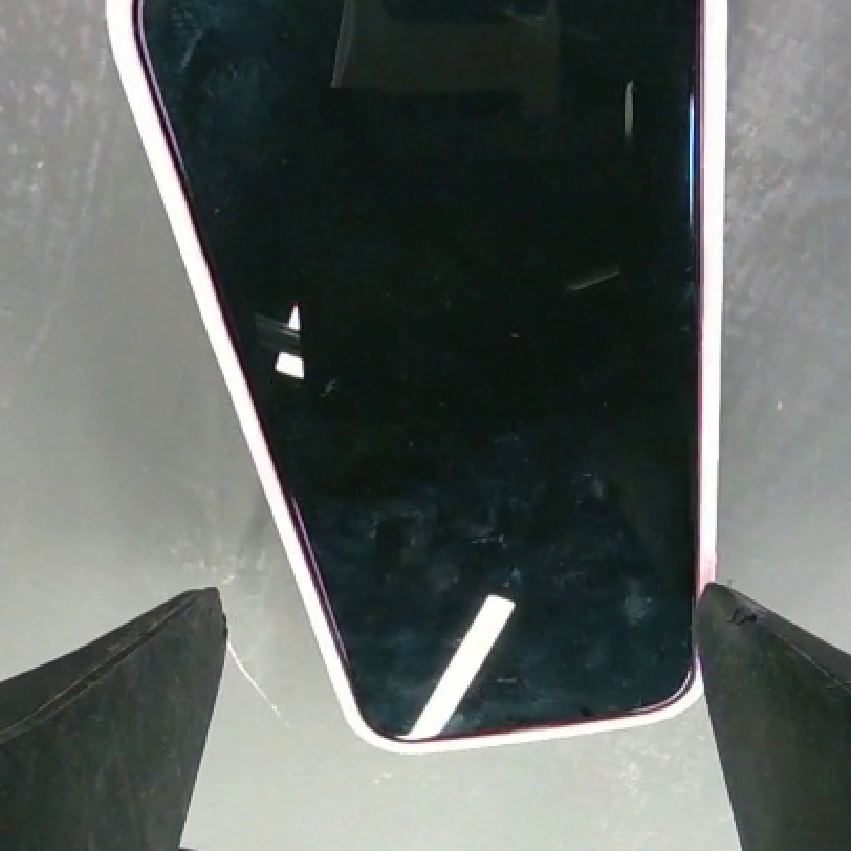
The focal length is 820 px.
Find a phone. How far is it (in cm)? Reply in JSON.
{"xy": [447, 200], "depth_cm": 11.6}
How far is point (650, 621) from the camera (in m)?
0.161
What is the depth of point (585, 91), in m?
0.110
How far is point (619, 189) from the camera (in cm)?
11.7
